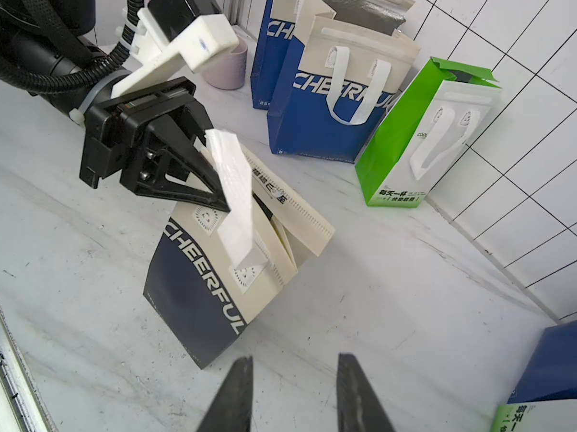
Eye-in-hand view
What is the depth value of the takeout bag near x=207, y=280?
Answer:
About 32.2 cm.
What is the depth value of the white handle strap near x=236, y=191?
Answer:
About 25.0 cm.
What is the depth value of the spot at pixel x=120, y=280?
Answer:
About 45.5 cm.
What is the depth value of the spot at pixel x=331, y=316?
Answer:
About 50.8 cm.
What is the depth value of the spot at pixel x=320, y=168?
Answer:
About 67.6 cm.
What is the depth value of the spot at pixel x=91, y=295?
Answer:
About 43.6 cm.
